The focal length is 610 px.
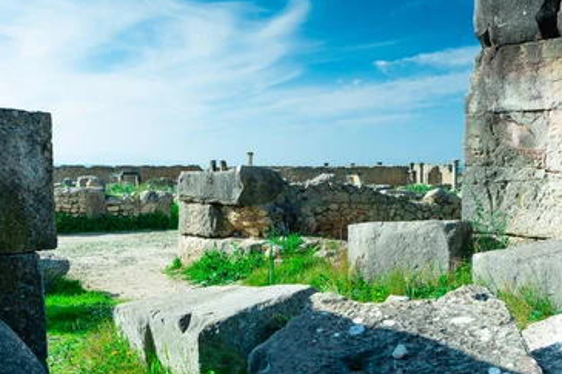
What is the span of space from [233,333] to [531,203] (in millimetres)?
3365

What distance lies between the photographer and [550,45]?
5.10m

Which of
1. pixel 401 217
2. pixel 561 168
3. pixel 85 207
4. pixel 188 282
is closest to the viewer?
pixel 561 168

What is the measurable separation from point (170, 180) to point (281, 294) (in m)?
21.0

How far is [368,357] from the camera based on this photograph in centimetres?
218

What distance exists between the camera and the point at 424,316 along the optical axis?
243 centimetres

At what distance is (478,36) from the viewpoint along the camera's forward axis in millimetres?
5564

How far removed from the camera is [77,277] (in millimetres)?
8476

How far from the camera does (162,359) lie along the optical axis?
3.42m

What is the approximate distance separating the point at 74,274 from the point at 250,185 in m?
2.85

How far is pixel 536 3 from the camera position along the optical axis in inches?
201

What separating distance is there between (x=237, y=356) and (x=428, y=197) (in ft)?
31.4

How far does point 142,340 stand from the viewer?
3646mm

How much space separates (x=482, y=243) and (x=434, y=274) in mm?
924

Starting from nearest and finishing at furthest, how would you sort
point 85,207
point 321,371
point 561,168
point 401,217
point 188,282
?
point 321,371 → point 561,168 → point 188,282 → point 401,217 → point 85,207

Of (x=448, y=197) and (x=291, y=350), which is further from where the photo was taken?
(x=448, y=197)

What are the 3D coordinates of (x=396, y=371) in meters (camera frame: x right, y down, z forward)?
(0.39, 0.63, 2.05)

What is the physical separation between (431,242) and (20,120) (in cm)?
350

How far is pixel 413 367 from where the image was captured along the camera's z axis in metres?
2.06

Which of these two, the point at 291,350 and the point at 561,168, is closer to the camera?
the point at 291,350

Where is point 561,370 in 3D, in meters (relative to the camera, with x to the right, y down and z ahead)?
(0.99, 0.65, 2.10)

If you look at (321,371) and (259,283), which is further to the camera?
(259,283)

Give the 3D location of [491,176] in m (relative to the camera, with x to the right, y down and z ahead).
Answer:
(1.91, -0.10, 5.50)
